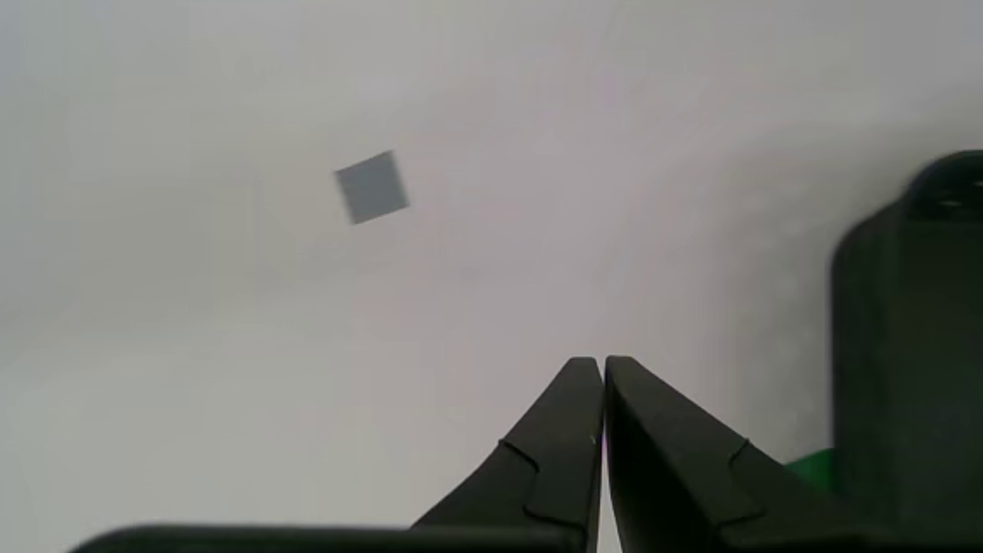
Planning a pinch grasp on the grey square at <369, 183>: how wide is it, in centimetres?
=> roughly 2.2 centimetres
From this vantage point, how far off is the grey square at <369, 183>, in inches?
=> roughly 10.3 inches
